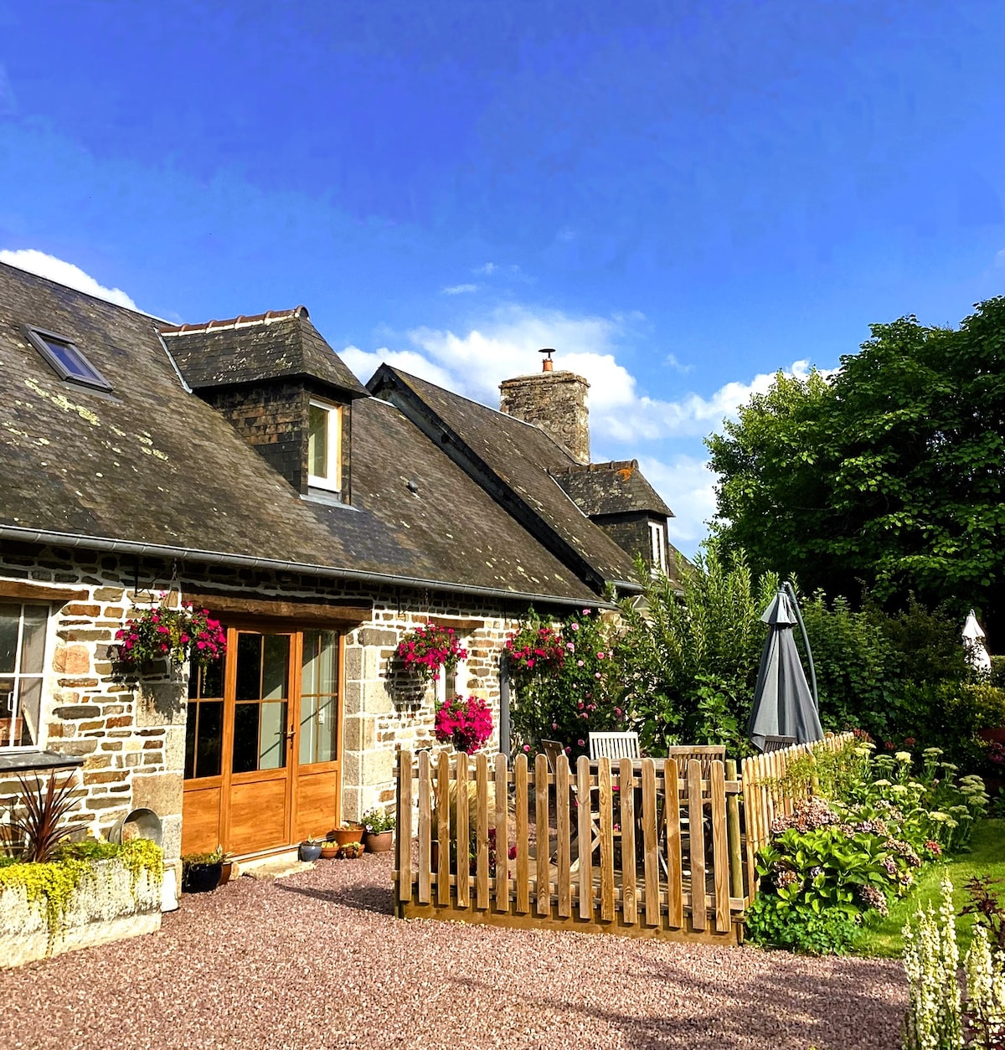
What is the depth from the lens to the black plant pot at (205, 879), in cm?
769.9
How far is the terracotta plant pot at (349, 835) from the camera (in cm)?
949.2
